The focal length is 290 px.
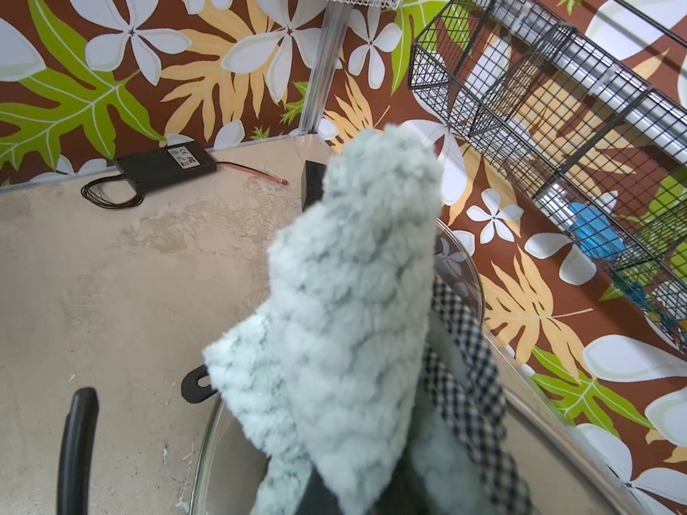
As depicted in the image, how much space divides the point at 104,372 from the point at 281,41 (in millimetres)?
597

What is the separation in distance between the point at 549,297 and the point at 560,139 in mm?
249

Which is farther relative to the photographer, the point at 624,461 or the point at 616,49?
the point at 624,461

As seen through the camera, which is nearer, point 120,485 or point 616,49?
point 120,485

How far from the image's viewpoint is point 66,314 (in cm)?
36.8

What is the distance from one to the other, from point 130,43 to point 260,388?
0.551 metres

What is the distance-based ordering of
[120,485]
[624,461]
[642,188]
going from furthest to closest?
[624,461] → [642,188] → [120,485]

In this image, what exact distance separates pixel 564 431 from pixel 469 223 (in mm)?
404

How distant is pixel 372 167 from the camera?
2.21 inches

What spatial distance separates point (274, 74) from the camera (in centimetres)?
62.1

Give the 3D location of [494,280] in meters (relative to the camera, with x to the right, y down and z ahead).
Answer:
(0.301, 0.041, 0.566)

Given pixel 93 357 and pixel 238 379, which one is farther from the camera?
pixel 93 357

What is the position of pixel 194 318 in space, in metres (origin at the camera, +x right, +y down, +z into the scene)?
(-0.209, 0.080, 0.414)

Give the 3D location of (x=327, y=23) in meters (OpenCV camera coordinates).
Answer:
(-0.033, -0.455, 0.602)

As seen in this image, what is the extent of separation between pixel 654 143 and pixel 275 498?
51.8cm

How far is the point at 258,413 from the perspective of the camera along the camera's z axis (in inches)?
3.52

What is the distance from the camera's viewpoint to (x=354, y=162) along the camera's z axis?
0.058 meters

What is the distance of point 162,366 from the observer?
37.1cm

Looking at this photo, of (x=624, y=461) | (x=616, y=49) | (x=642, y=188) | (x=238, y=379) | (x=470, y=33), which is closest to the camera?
(x=238, y=379)

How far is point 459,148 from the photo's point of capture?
526 mm

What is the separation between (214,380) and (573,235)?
0.387 metres

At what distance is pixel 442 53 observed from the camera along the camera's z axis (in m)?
0.487

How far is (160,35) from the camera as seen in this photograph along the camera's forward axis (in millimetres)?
444
